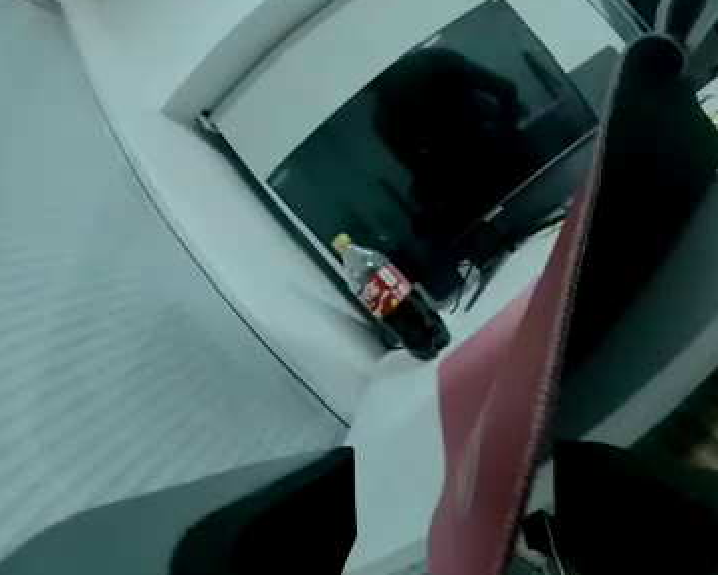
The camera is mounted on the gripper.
Input: In this picture, how far from the camera is the surface at <670, 327>?
a: 13.7 centimeters
b: 3.7 centimeters
c: 7.1 centimeters
Output: a
Input: In this picture, how far from the camera is the surface at <325, 170>?
a: 28.9 centimeters
b: 13.5 centimeters
c: 61.8 centimeters
Output: c
Input: In this picture, how far from the camera is the surface at <642, 307>?
a: 17.5 centimeters
b: 27.0 centimeters
c: 11.3 centimeters
d: 41.8 centimeters
Output: a
